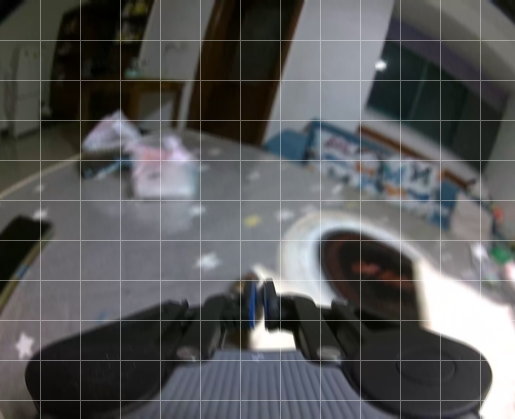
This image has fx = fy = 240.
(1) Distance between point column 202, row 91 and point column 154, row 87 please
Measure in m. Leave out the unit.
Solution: 0.60
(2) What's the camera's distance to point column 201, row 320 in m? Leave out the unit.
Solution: 0.08
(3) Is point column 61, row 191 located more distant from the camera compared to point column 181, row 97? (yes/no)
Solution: no
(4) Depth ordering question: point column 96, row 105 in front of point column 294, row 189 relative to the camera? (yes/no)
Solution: no
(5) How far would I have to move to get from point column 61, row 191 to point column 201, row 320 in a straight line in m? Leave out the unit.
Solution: 0.34
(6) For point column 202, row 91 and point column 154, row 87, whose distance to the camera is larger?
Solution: point column 202, row 91
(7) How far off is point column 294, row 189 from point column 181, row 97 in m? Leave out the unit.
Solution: 2.17
